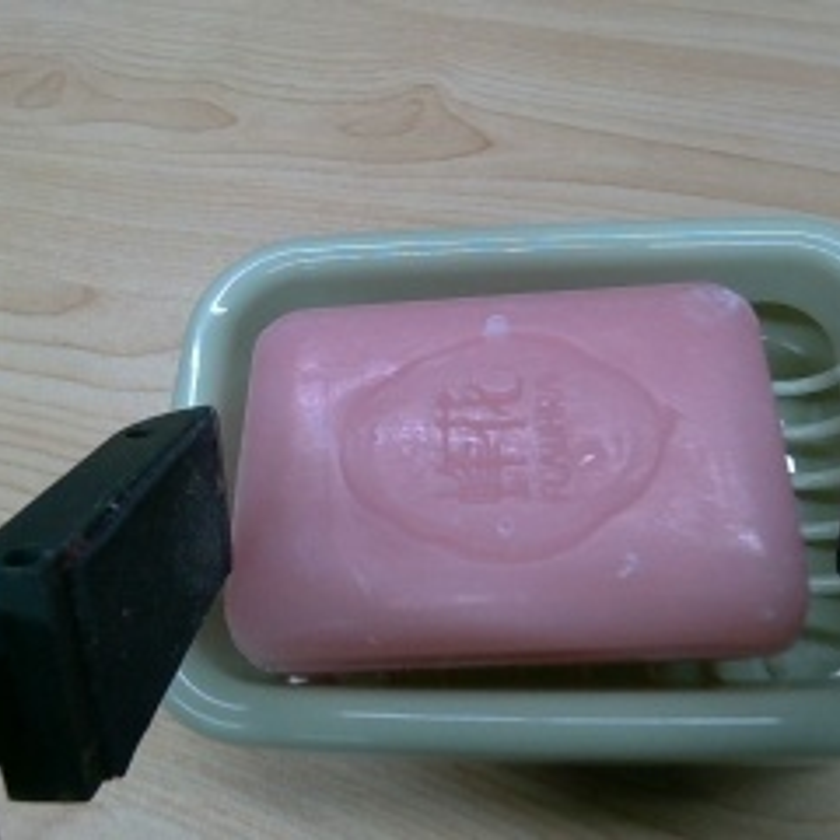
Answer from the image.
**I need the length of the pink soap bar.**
7.6 centimetres

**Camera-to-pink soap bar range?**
10.2 centimetres

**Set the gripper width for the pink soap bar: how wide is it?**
5.2 centimetres

